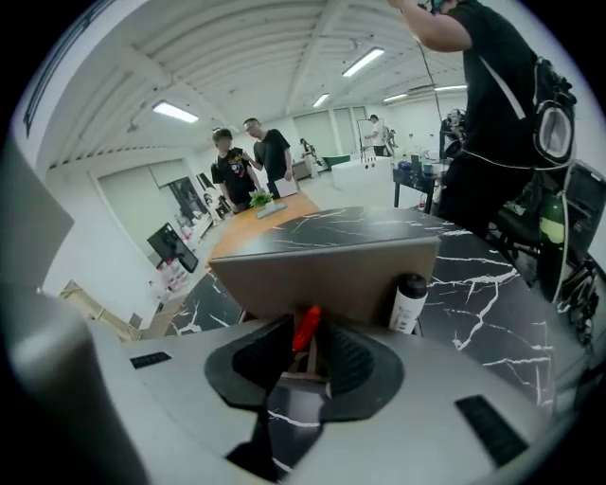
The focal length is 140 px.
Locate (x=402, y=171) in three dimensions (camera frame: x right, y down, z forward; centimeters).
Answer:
(95.2, -70.8, 116.7)

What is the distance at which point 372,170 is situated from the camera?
10.967ft

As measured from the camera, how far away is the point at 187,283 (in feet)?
7.327

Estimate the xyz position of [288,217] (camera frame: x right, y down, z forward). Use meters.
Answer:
(-0.156, -0.229, 1.224)

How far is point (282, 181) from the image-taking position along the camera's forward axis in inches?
63.66

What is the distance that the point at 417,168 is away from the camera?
102.0 cm

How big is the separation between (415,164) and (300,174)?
5282 millimetres

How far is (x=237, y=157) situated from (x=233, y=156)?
0.161 feet

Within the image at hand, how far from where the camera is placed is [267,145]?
1.492 m

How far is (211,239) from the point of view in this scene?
3606 mm

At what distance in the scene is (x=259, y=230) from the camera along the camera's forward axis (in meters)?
1.190

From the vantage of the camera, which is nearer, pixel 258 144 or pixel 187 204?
pixel 258 144

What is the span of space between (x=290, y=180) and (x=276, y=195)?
0.911 feet

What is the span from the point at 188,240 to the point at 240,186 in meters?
2.292

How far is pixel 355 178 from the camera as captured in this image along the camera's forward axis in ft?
11.173

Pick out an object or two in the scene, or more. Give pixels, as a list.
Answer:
- slim red pen (305, 325)
- grey-brown box-shaped pen holder (322, 270)

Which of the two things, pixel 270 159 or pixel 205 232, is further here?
pixel 205 232

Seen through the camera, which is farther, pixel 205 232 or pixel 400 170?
pixel 205 232
